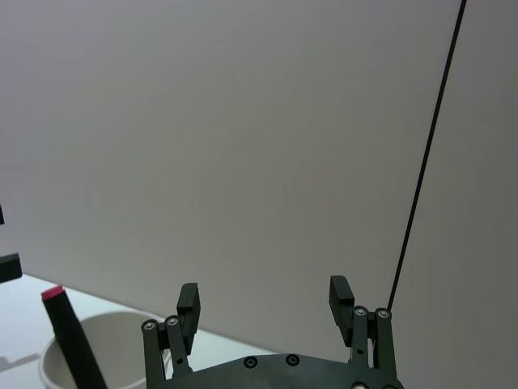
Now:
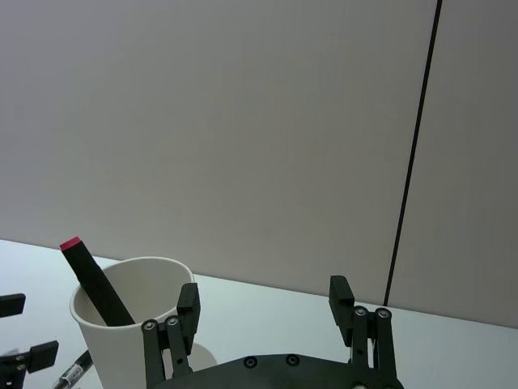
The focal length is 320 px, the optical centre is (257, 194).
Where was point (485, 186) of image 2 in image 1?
[478, 272]
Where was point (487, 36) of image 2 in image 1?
[484, 131]
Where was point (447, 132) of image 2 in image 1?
[443, 214]
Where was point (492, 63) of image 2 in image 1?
[488, 155]
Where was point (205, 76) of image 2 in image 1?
[213, 131]
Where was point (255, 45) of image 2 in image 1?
[264, 109]
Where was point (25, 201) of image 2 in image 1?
[18, 225]
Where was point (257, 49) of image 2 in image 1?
[266, 112]
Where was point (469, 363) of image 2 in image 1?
out of view
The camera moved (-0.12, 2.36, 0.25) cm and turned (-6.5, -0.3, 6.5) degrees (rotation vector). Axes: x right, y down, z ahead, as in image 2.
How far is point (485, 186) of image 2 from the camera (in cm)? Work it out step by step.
Match in image 1: (478, 272)
Lens distortion: small
Without the rotation = (478, 272) rotated by (6.5, 0.3, -6.5) degrees = (482, 210)
Shift in y = 210 − 186 = 24 px
Pixels from centre = 210 − 194 = 16 px
Depth = (focal length × move down − pixels from centre × move ahead) / shift = (320 × 2.36 − 16 × 0.25) / 24 = (755.2 − 4) / 24 = 751.2 / 24 = 31.3 cm
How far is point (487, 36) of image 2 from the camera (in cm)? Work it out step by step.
Match in image 1: (484, 131)
Lens distortion: small
Without the rotation = (484, 131) rotated by (6.5, 0.3, -6.5) degrees = (483, 65)
Shift in y = 65 − 36 = 29 px
Pixels from centre = 65 − 194 = -129 px
Depth = (focal length × move down − pixels from centre × move ahead) / shift = (320 × 2.36 − (-129) × 0.25) / 29 = (755.2 − (-32.25)) / 29 = 787.45 / 29 = 27.2 cm
